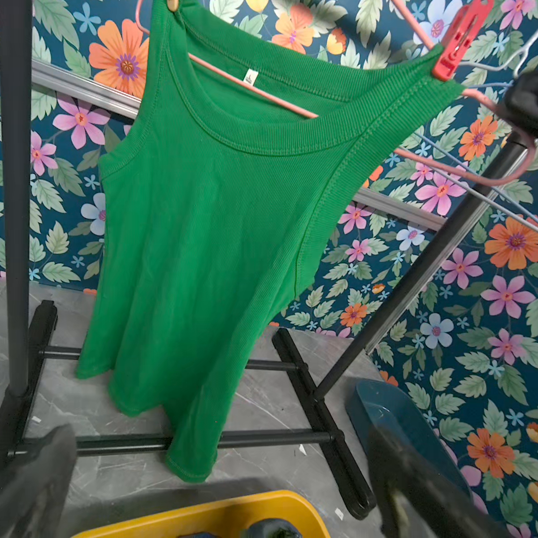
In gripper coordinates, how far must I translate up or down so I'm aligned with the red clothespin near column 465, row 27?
Up by 12.9 cm.

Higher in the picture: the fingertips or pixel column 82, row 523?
The fingertips.

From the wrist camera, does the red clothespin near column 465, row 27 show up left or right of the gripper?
Right.

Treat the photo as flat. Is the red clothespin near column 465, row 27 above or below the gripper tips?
Above.

